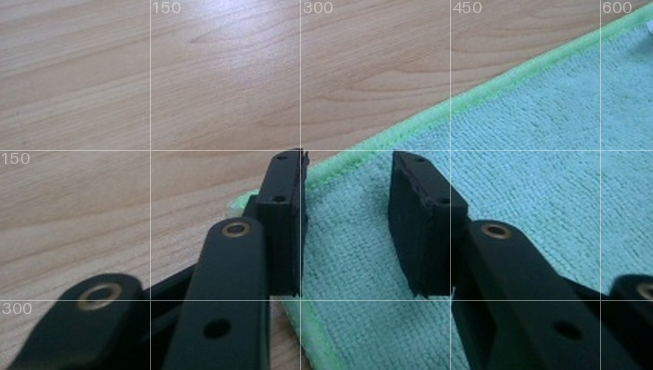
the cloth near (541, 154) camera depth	126 millimetres.
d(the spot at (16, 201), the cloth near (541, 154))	185 millimetres.
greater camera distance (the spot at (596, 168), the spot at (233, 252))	The spot at (596, 168).
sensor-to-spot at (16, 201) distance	109 millimetres.
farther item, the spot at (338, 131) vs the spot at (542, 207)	The spot at (338, 131).
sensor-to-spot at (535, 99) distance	139 millimetres.
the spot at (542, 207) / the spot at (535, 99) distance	58 millimetres.
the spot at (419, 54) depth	149 millimetres.
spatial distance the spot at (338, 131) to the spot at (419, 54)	57 millimetres.
